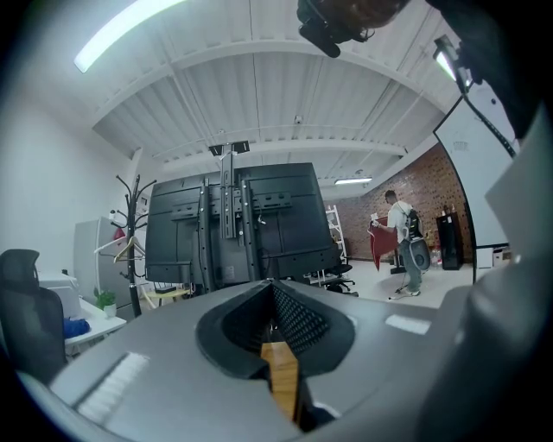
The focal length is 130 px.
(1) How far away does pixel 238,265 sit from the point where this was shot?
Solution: Approximately 59.0 centimeters.
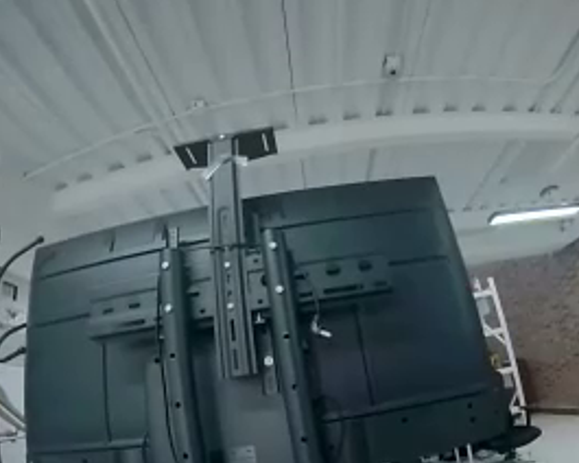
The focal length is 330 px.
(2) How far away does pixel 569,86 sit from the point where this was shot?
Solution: Approximately 201.6 centimeters.
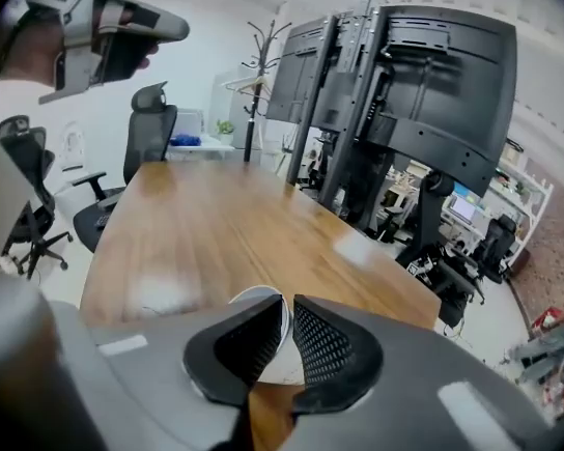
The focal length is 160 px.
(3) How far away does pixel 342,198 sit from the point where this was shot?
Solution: Approximately 99.4 centimeters.
